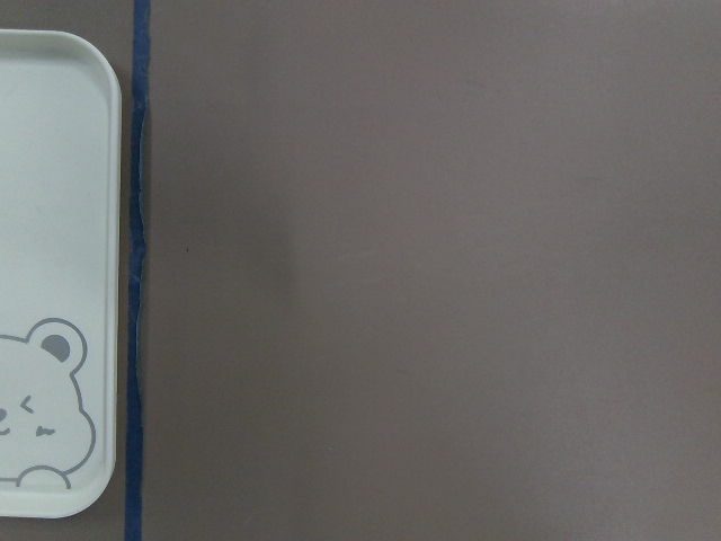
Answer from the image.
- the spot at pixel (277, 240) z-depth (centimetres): 30
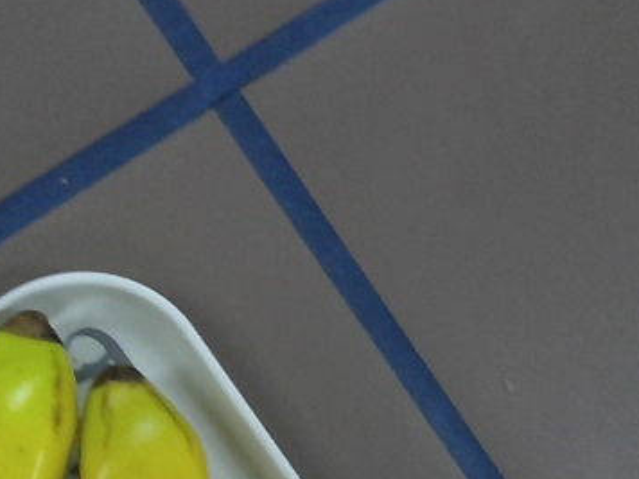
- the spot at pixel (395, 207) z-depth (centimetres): 26
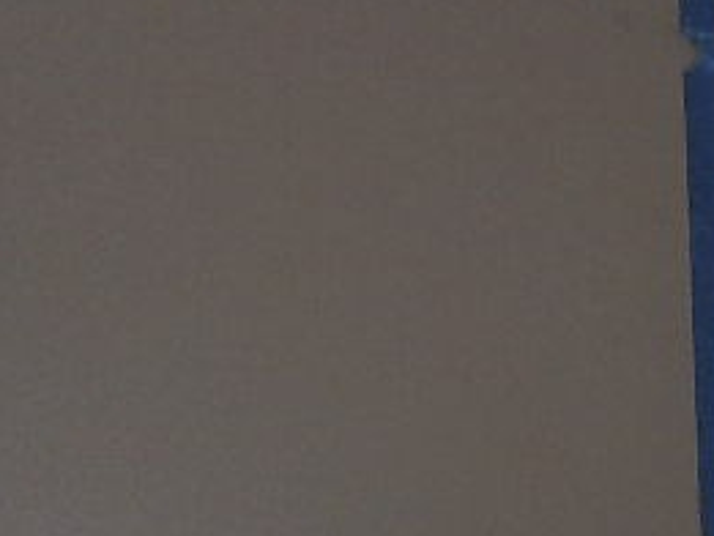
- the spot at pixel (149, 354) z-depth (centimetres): 34
